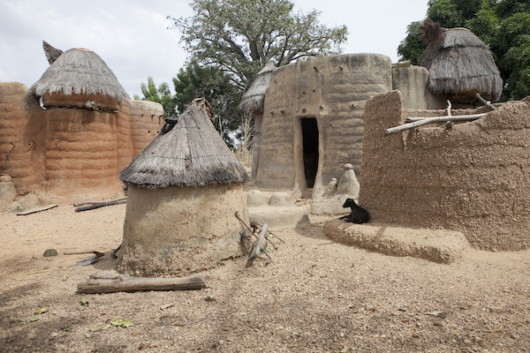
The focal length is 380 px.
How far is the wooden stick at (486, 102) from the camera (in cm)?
500.2
